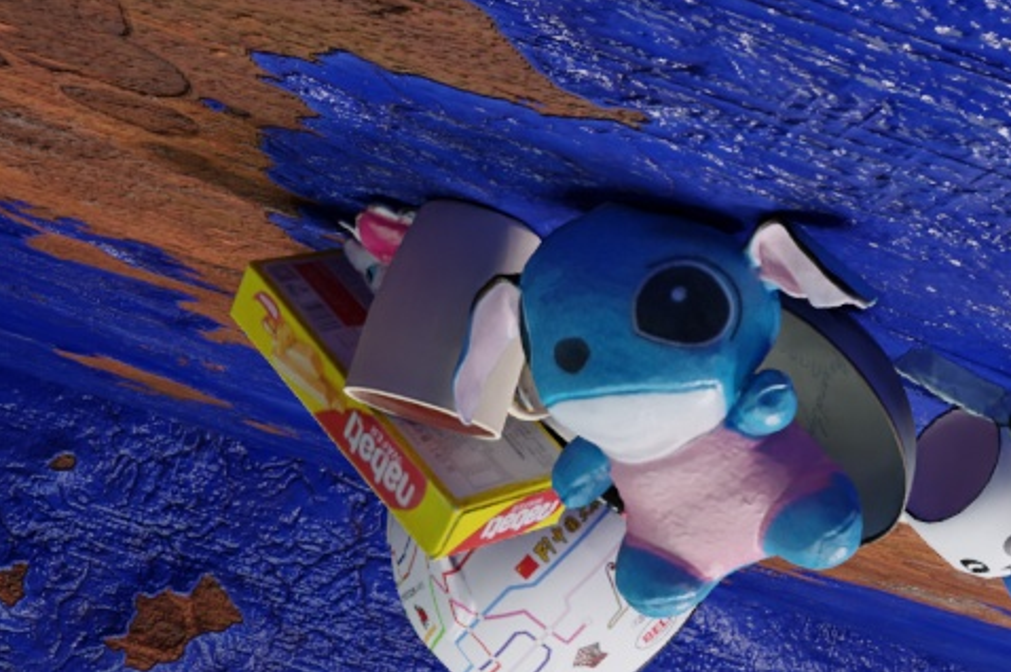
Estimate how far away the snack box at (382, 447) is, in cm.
104.9
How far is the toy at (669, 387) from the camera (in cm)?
86.6
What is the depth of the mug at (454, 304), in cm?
96.8
